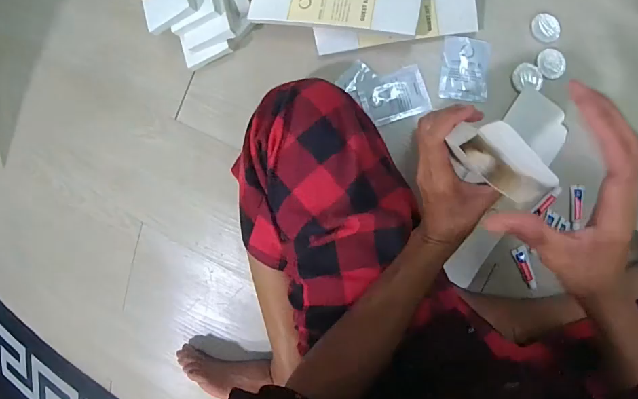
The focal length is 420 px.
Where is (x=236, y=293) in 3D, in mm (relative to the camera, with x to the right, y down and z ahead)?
(-114, 126, 547)

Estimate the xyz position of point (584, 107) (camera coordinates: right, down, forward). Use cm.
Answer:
(13.4, -4.8, 17.8)

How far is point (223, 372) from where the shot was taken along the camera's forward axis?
51.5 centimetres

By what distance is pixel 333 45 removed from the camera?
46.8 cm

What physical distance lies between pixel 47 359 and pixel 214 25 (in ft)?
2.171

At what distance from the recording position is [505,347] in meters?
0.402

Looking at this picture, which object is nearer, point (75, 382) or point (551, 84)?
point (551, 84)

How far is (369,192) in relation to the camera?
0.401m

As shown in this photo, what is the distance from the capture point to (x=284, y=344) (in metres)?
0.470

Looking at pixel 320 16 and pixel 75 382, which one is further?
pixel 75 382

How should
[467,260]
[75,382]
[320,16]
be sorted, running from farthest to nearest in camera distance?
[75,382], [467,260], [320,16]

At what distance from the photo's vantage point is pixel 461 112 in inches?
11.65

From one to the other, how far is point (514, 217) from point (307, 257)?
0.710ft

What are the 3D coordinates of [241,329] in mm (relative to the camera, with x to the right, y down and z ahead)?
(-112, 177, 550)

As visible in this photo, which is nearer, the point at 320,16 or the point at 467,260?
the point at 320,16

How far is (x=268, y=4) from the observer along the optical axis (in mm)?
445

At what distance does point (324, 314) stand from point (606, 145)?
0.298 meters

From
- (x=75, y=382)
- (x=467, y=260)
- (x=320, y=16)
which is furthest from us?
(x=75, y=382)

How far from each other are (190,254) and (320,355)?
269mm

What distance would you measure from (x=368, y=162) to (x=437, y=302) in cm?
17.0

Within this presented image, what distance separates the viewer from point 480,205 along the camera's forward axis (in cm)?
32.9

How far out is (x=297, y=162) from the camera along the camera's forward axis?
1.305 ft

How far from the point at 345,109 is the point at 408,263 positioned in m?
0.173
